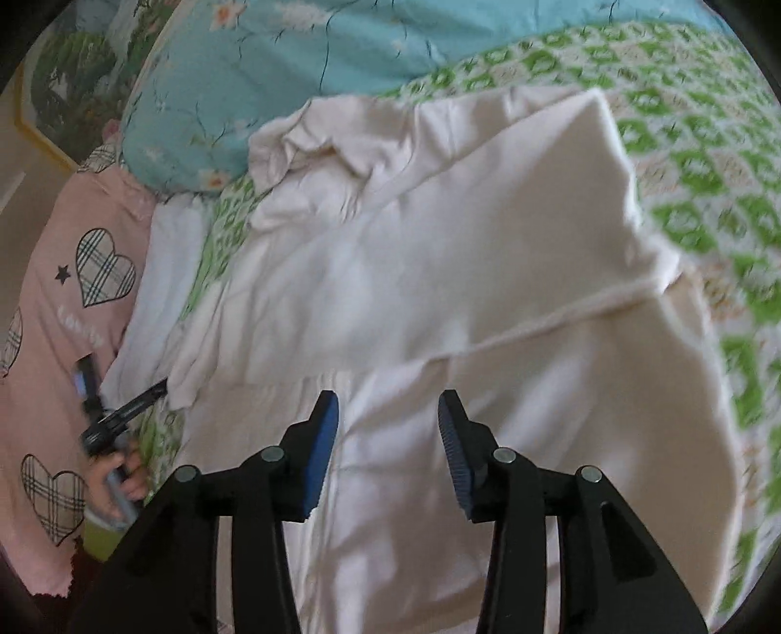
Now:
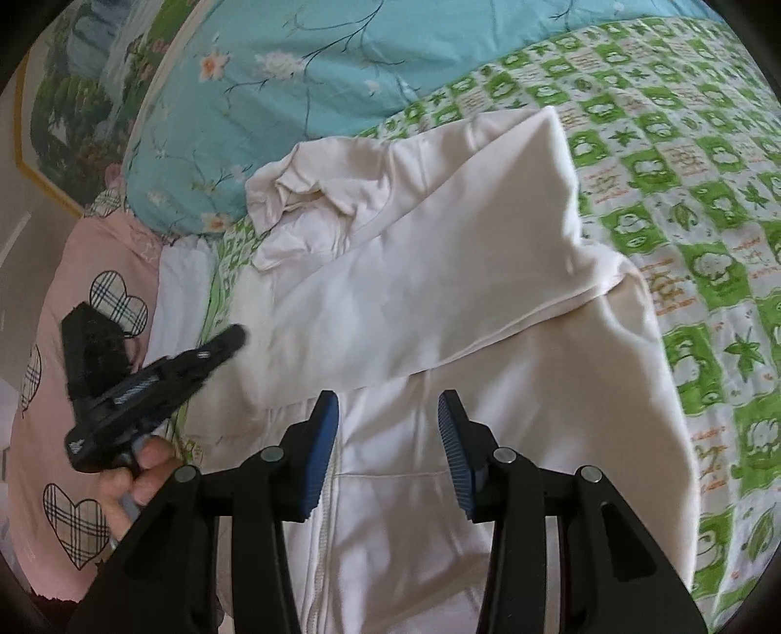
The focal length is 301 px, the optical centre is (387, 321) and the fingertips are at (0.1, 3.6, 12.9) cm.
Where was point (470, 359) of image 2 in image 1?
[507, 347]
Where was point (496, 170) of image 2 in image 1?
[537, 144]
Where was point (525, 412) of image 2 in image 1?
[574, 413]
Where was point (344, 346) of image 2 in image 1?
[351, 320]
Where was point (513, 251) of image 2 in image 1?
[557, 231]
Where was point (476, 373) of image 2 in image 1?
[515, 363]
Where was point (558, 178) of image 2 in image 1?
[611, 161]
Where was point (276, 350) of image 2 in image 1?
[270, 320]
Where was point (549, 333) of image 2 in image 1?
[602, 326]
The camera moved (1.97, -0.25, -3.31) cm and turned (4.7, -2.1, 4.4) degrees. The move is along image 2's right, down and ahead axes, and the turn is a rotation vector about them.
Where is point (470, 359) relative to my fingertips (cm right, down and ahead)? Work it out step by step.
Match in image 1: (507, 347)
Lens distortion: small
Corrected for the turn = (507, 347) rotated by (-4.7, 2.1, -4.4) degrees = (524, 363)
Parallax in x = 524 - 470 = 54 px
Pixels from centre = 524 - 387 = 137 px
Depth = (focal length * move right - pixels from centre * move ahead) / parallax = (301 * 1.97 - 137 * (-3.31)) / 54 = (592.97 - (-453.47)) / 54 = 1046.44 / 54 = 19.4 cm
Right of the camera ≈ 5.5 cm
Down from the camera ≈ 2.5 cm
From the fingertips = (right, down, depth) - fingertips = (5.5, 2.5, 19.4) - (0.1, 3.6, 12.9) = (5.4, -1.1, 6.5) cm
Is that point where the fingertips would close? no
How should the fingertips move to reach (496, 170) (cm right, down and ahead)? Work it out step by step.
Match in image 1: (537, 144)
Lens distortion: too large to triangulate
Depth ≈ 22.2 cm
Right of the camera ≈ 9.3 cm
Down from the camera ≈ -13.0 cm
From the fingertips = (right, down, depth) - fingertips = (9.3, -13.0, 22.2) - (0.1, 3.6, 12.9) = (9.2, -16.6, 9.3) cm
Is that point where the fingertips would close? no
